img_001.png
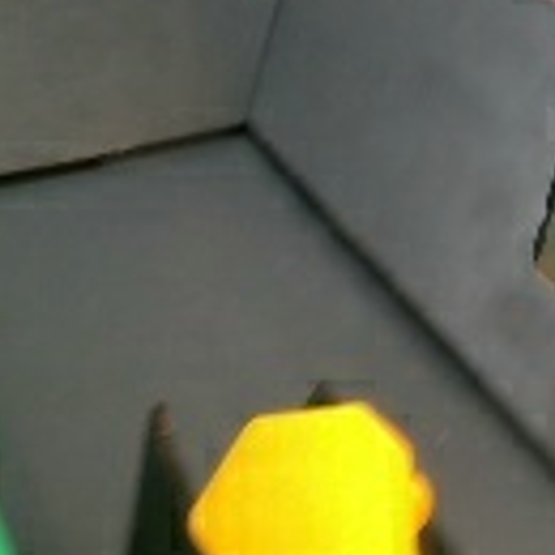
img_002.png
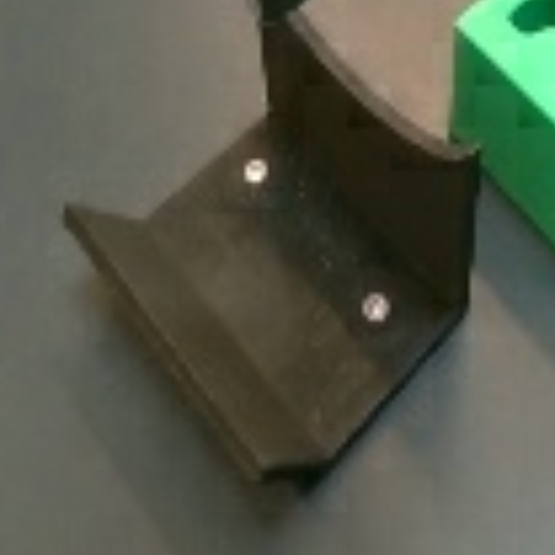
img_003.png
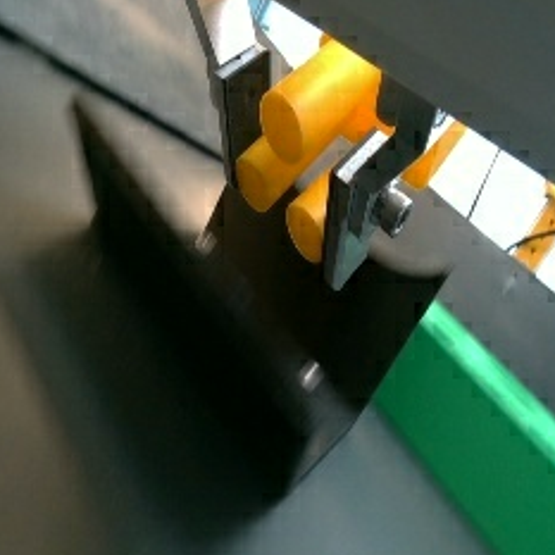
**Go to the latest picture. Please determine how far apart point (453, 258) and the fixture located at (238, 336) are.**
53.7 centimeters.

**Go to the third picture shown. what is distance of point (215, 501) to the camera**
10.2 centimeters.

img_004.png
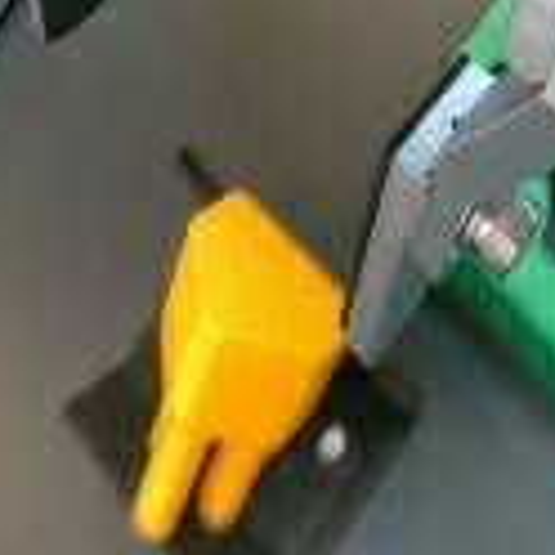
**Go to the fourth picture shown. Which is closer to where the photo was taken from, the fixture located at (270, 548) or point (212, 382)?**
Point (212, 382).

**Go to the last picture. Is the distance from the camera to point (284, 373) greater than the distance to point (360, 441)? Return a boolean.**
False

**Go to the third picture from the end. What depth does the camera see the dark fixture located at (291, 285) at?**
34.4 centimeters.

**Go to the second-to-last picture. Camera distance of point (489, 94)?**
6.2 centimeters.

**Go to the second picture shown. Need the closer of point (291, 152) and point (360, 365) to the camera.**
Point (360, 365).

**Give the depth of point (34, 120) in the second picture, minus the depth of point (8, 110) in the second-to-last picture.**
22.8 centimeters.

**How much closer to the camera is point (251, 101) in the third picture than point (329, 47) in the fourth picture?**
22.8 centimeters.

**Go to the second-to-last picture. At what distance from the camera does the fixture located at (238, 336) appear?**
9.8 centimeters.

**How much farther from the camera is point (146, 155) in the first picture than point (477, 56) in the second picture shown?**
13.7 centimeters.

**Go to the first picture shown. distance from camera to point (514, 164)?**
43.5 centimeters.

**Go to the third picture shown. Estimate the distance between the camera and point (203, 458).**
11.0 centimeters.

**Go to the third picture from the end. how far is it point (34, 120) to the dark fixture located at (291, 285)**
14.7 centimeters.

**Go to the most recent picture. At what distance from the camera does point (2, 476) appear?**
35.1 centimeters.

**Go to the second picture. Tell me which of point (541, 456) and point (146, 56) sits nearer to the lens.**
Point (541, 456).

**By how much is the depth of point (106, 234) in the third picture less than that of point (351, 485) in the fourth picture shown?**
17.4 centimeters.

